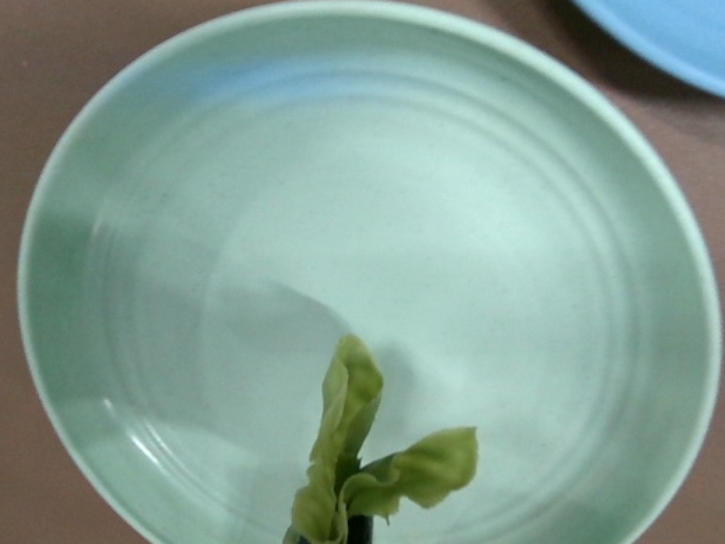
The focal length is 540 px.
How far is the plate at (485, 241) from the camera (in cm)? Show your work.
Physical span ≈ 18.9 cm
Edges: (18, 278), (720, 313)
Span in pixels = √((720 − 18)² + (313 − 278)²) = 703 px
Distance from the camera = focal length × physical span / span in pixels = 540 × 18.9 / 703 = 14.5 cm
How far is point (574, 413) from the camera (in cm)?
16.2
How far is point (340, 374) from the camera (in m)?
0.143
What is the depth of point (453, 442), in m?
0.143
